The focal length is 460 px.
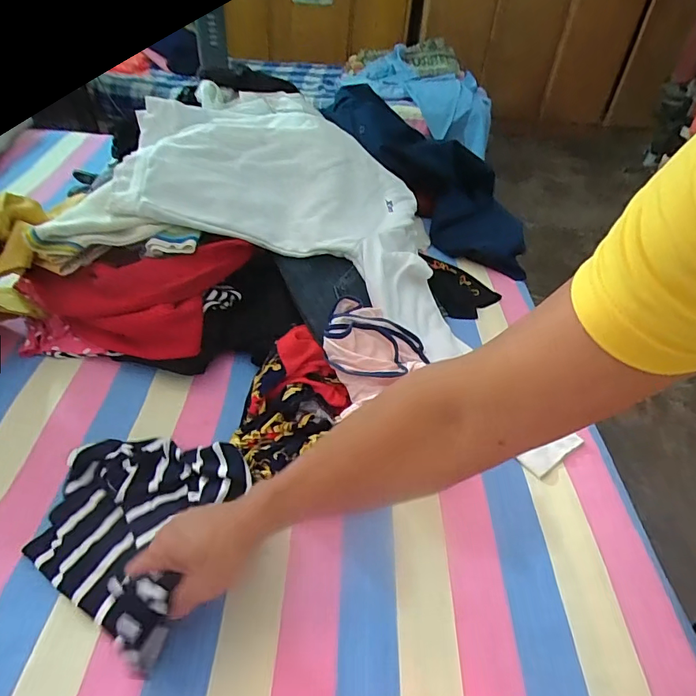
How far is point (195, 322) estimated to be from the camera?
60.9 cm

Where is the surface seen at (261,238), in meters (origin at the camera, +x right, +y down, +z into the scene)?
(-0.128, -0.162, 0.680)

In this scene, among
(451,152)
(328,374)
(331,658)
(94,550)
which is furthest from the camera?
(451,152)

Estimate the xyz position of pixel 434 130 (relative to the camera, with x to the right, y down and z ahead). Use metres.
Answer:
(0.334, -0.842, 1.775)

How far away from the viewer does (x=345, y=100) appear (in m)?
0.959

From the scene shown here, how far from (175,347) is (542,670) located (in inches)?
21.05

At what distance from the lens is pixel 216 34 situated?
1.302 meters

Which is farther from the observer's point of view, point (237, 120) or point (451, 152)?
point (451, 152)

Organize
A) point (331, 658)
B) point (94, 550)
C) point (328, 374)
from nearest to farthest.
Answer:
point (331, 658), point (94, 550), point (328, 374)

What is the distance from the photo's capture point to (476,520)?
480mm

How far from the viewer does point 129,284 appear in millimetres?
627

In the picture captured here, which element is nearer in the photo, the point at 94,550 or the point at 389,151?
the point at 94,550

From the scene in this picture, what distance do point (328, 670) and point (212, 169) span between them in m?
0.650

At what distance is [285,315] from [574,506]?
17.17 inches

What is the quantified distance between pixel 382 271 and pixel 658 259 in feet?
1.656

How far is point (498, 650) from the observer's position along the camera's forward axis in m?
0.424

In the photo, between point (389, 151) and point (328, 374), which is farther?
point (389, 151)

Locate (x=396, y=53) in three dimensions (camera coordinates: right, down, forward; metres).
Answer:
(0.220, -1.347, 2.100)

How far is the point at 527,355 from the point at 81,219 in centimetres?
61.6

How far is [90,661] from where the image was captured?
1.328 ft

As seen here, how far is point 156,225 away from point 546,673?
26.96 inches

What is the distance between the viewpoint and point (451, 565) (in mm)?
467

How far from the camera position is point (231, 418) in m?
0.622
